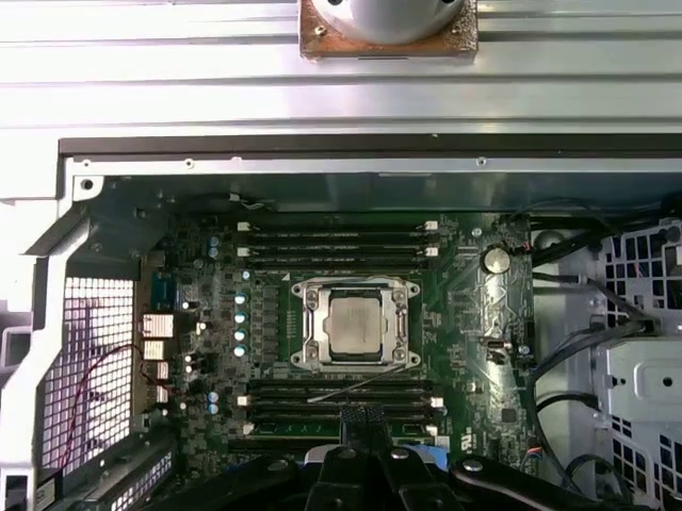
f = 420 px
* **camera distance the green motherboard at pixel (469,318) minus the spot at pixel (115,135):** 137 millimeters
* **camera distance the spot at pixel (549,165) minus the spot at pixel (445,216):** -149 millimeters
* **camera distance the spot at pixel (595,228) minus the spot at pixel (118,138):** 149 millimeters
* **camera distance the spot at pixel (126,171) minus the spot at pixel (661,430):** -81 millimeters
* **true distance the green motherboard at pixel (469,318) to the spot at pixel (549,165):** 169 millimeters
